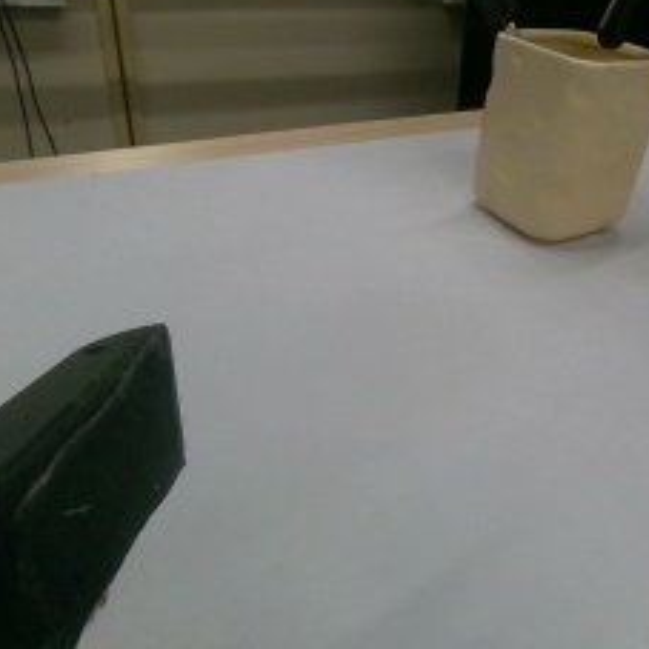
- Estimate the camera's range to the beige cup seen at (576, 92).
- 32.6 cm
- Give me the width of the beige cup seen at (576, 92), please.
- 9.8 cm
